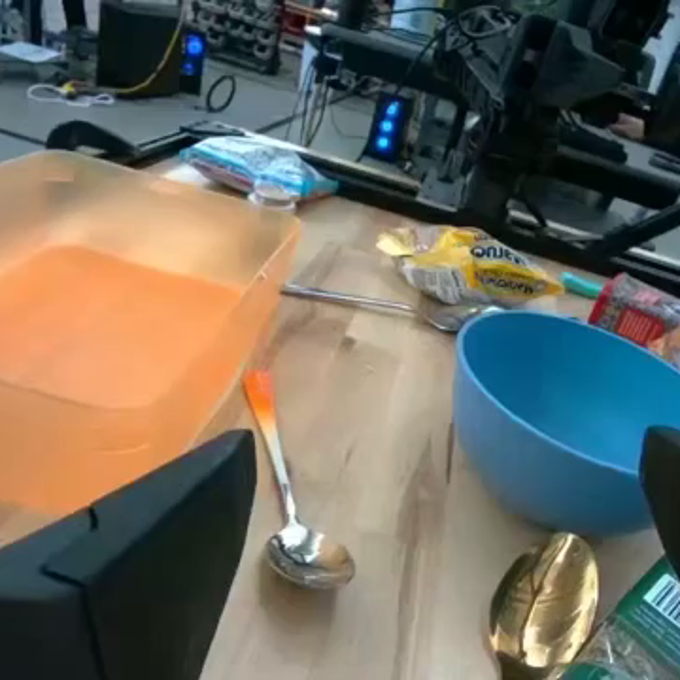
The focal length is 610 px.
Moving at the same steady speed straight from the camera, which could the gripper reach last, the ramen packet located at (x=456, y=263) or the gold spoon located at (x=548, y=592)?
Answer:
The ramen packet
To tow the gold spoon located at (x=548, y=592) further from the centre of the photo, which side of it should the rope be tied to, right or left?
Answer:
Right
Which of the gold spoon located at (x=548, y=592) or the ramen packet located at (x=456, y=263) has the larger y coordinate if y increases upward in the image?
Answer:
The ramen packet
If I'm looking into the lens and want the gold spoon located at (x=548, y=592) moved next to the small silver spoon located at (x=308, y=558), do I move it to my left or right?
Answer:
Right
